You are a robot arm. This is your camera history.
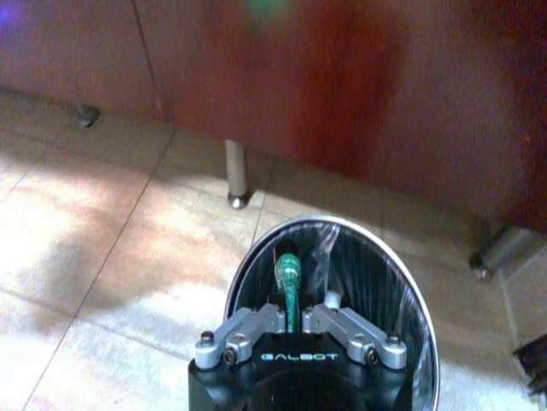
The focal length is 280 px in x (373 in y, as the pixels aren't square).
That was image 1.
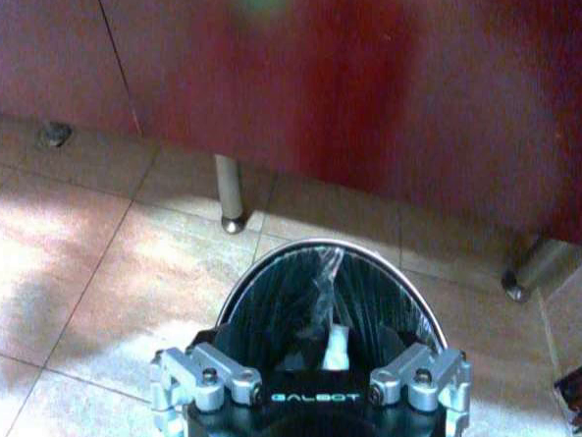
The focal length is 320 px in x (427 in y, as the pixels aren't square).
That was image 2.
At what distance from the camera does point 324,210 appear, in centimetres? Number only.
74.9
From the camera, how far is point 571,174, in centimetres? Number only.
42.3
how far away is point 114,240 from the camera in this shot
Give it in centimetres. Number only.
68.8
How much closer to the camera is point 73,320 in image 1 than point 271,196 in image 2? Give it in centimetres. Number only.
18.4
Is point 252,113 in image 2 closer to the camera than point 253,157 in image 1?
Yes.
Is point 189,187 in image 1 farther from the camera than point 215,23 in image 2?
Yes.
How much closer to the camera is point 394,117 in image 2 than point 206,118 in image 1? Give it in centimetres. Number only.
9.7
